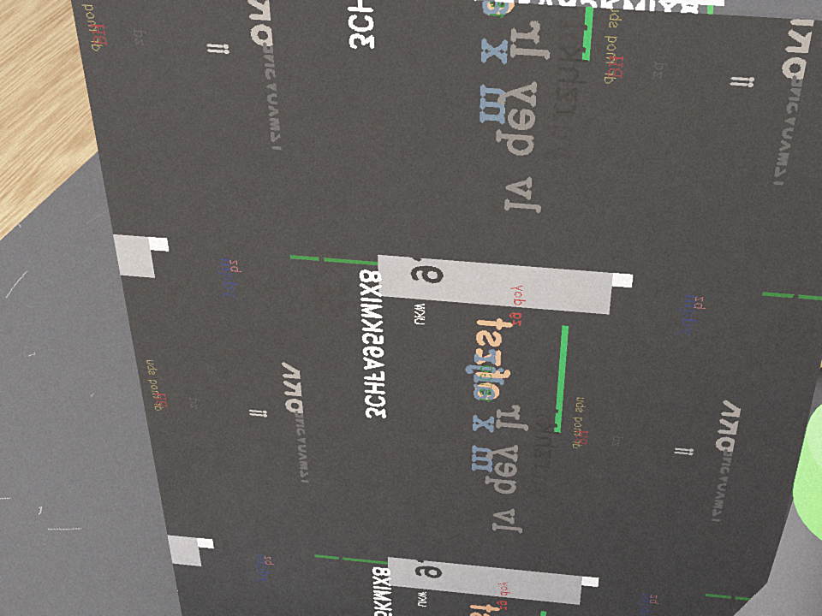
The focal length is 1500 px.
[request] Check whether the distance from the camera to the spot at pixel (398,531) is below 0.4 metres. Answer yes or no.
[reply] no
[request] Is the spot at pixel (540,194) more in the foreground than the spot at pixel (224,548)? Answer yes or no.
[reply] yes
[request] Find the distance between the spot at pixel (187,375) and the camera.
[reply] 0.448 metres
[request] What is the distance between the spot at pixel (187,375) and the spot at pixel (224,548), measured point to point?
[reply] 0.080 metres
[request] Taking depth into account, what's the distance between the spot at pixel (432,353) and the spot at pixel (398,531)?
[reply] 0.080 metres
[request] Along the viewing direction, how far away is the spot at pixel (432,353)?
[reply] 0.429 metres
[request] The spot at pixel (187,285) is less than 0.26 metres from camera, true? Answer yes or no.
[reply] no
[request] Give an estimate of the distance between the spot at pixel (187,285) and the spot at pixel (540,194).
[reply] 0.106 metres
